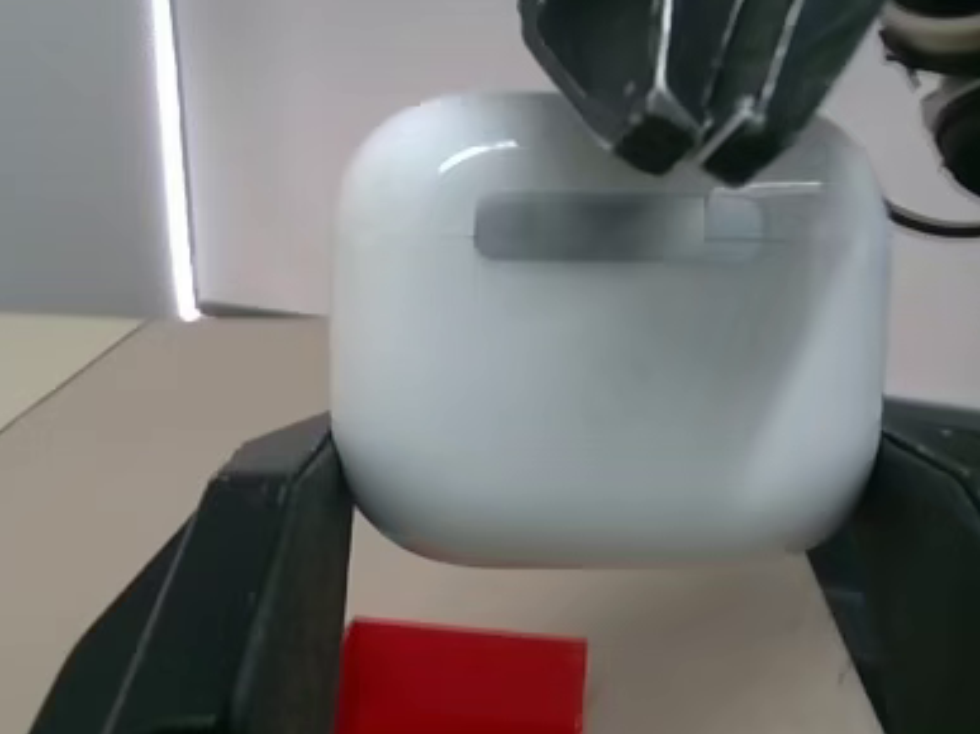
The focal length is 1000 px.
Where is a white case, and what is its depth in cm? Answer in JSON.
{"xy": [606, 365], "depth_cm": 8.3}
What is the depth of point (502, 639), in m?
0.30
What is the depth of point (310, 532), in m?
0.08
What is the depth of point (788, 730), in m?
0.31
